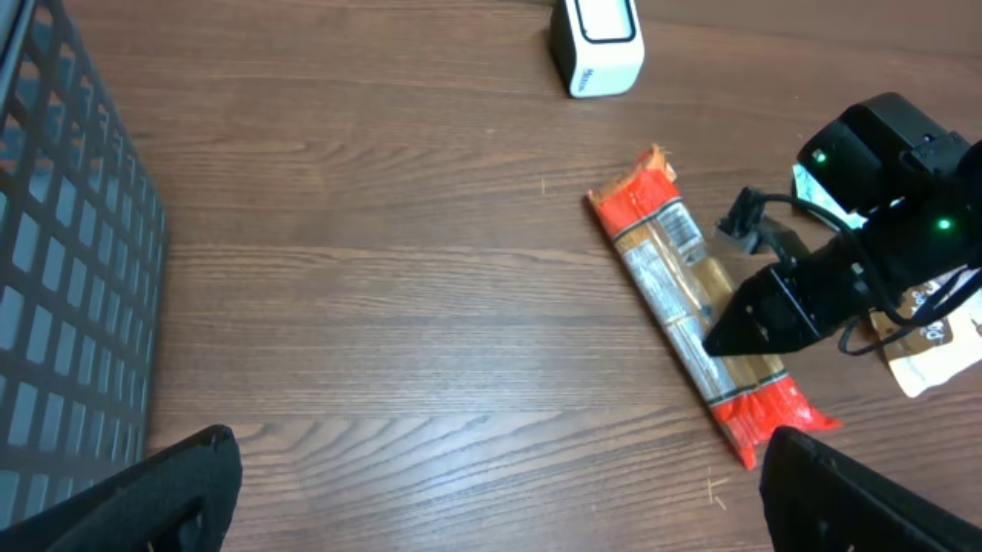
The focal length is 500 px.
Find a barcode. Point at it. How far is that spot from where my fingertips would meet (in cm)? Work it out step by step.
Where the fingertips would meet: pixel (487, 453), depth ≈ 9.5 cm
Barcode: pixel (677, 221), depth ≈ 49.2 cm
Forward = object depth - fingertip depth = 49.2 - 9.5 = 39.7 cm
Right of the fingertips ≈ 18.3 cm
Down from the fingertips ≈ -8.9 cm
Distance = √(forward² + right² + down²) = √(39.7² + 18.3² + (-8.9)²) = 44.6 cm
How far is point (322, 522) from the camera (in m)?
0.38
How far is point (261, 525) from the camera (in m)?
0.37
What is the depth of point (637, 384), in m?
0.47
